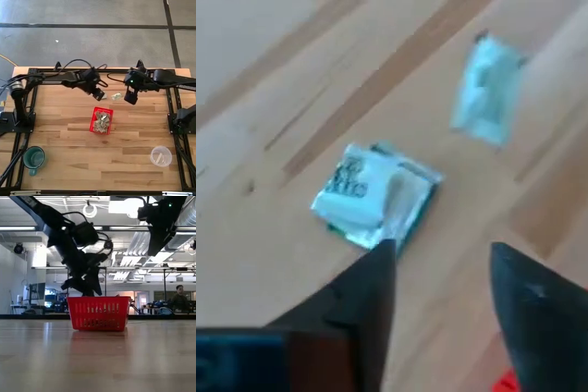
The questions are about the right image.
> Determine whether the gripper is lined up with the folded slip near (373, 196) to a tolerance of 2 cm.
no
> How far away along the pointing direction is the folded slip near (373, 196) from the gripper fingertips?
6.8 cm
